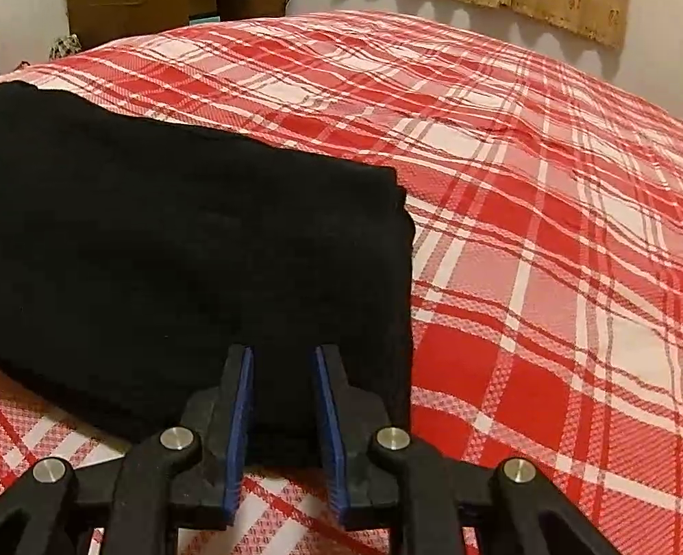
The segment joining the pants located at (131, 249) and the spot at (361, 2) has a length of 230 centimetres.
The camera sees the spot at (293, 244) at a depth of 16 centimetres.
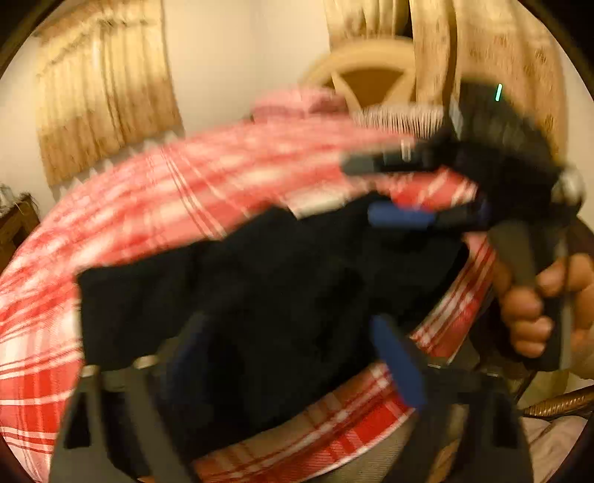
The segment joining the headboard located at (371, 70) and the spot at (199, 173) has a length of 124 centimetres.
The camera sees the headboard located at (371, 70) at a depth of 97 centimetres.
